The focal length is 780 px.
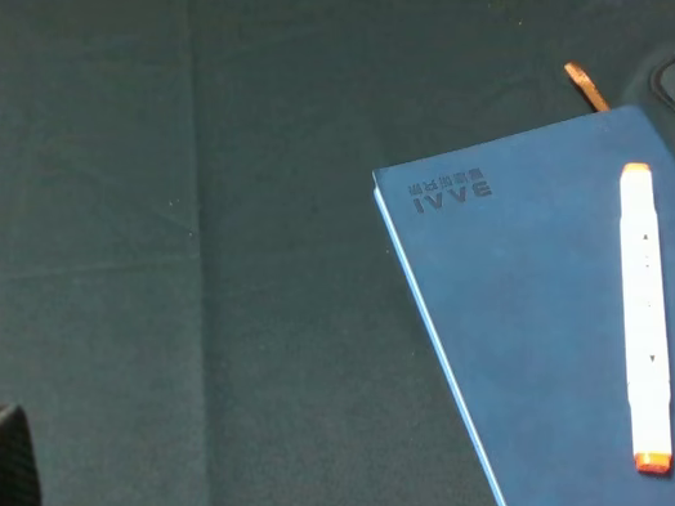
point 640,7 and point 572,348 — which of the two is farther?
point 640,7

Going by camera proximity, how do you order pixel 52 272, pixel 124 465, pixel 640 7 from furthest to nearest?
pixel 640 7, pixel 52 272, pixel 124 465

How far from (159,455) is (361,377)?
0.10 meters

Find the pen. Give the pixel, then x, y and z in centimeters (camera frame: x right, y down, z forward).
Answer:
(646, 321), at (14.7, 3.3, 38.0)

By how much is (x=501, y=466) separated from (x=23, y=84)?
39.3 centimetres

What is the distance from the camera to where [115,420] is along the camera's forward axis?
1.251 ft

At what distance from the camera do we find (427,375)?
1.262 ft

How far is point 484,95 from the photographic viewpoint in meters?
0.49

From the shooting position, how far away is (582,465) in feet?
1.13

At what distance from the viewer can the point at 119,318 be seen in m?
0.42

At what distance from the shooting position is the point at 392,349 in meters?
0.39

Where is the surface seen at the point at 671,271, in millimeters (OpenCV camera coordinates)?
(166, 9, 397)

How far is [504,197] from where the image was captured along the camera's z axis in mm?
427

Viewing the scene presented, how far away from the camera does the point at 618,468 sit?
343 millimetres

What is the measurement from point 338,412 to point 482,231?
0.12 meters

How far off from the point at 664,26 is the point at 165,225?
338 mm

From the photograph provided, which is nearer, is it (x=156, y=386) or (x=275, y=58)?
(x=156, y=386)

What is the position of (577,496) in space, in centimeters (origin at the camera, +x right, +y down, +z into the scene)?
(10.2, 10.3, 33.8)
